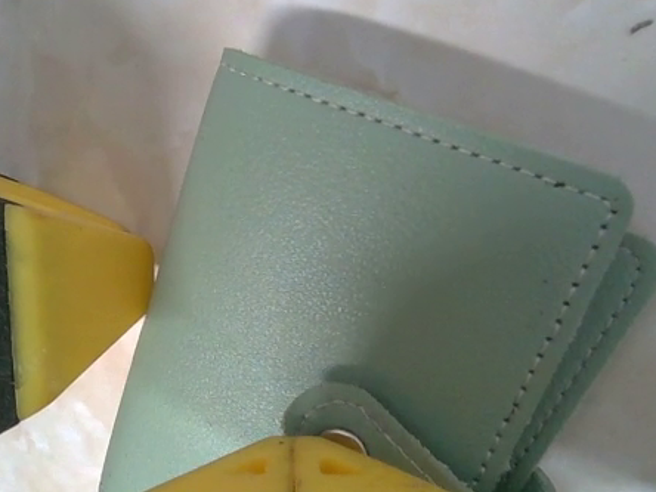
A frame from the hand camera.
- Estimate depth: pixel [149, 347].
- 11.5 cm
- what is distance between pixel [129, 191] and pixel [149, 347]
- 4.0 cm
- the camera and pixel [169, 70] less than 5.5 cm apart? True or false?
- false
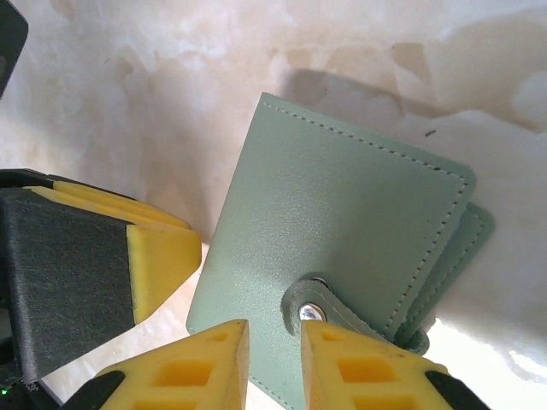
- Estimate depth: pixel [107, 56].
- 17.1 cm
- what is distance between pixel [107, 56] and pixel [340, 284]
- 16.1 cm
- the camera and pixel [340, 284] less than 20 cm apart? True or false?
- true
